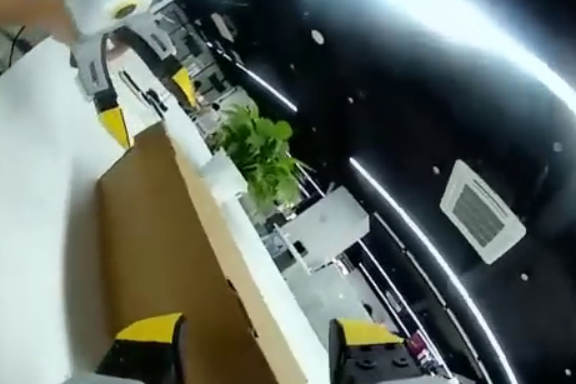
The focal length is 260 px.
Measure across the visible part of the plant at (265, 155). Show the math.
Actual size ≈ 35.9 cm
Edge pixels: (229, 109), (296, 194)
Apparent size = √((296 − 229)² + (194 − 109)²) = 108 px
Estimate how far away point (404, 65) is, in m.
1.926
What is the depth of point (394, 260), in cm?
498.3
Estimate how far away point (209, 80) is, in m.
5.039
